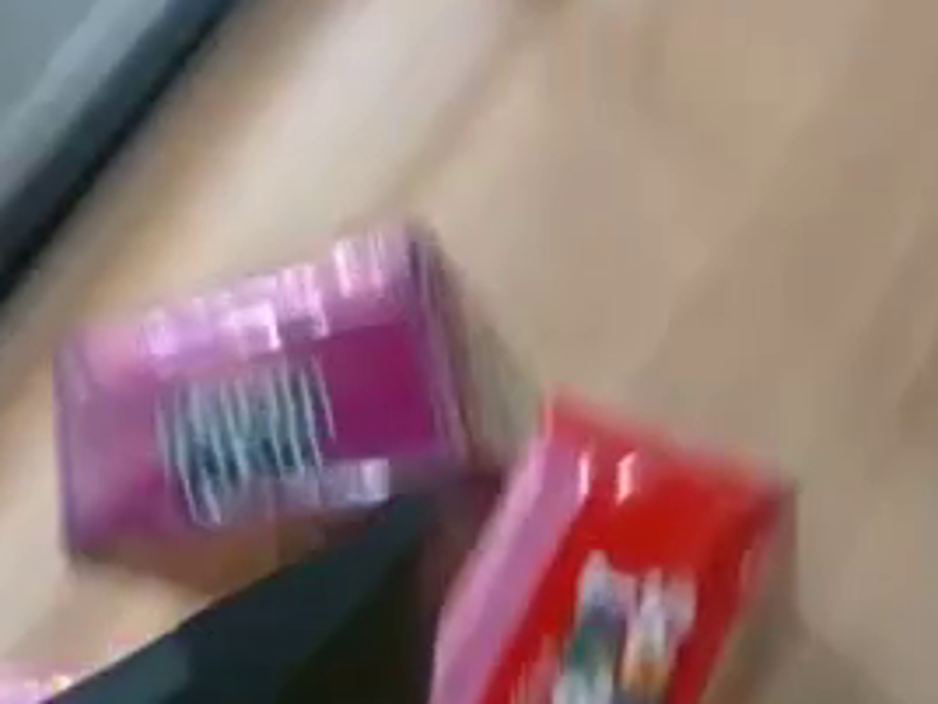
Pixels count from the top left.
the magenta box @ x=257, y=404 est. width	4.3 centimeters
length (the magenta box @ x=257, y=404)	7.1 centimeters
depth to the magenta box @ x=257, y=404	19.1 centimeters
